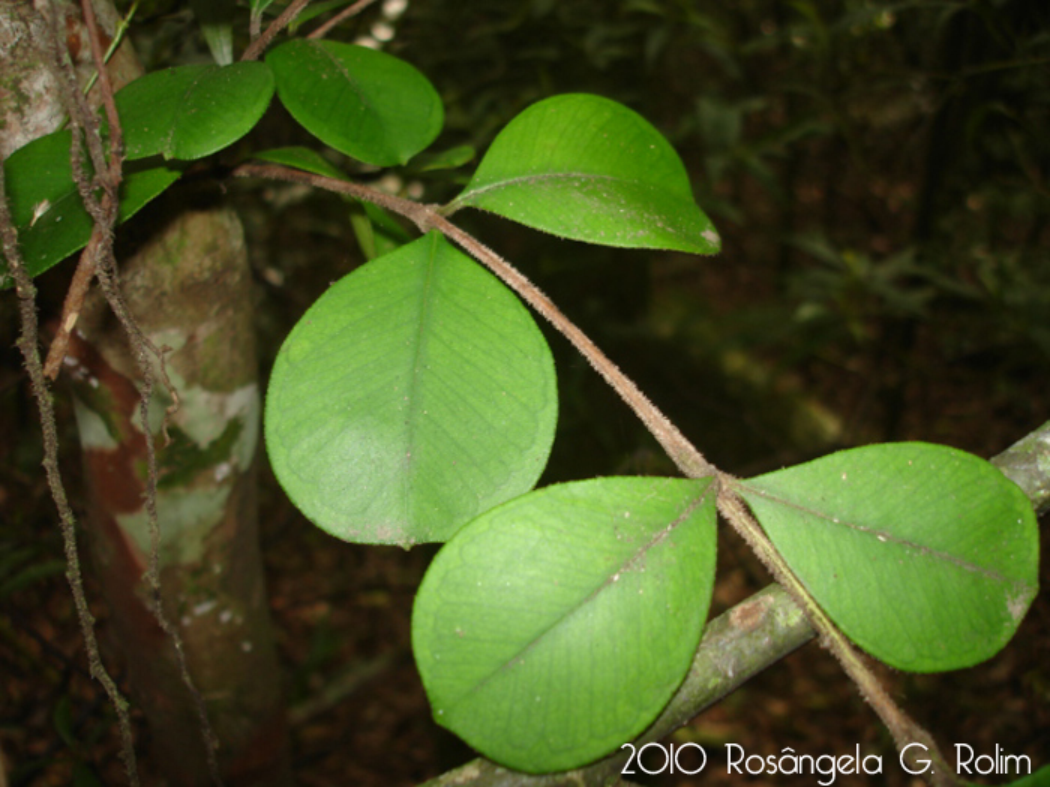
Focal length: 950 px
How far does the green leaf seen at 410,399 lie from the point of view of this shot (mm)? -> 155mm
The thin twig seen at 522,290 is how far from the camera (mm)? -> 164mm
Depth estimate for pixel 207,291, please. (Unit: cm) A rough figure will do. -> 19cm
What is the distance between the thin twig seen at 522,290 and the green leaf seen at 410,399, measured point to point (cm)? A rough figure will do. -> 3cm
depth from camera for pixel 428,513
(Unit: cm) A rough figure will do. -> 15cm
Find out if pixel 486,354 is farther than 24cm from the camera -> no
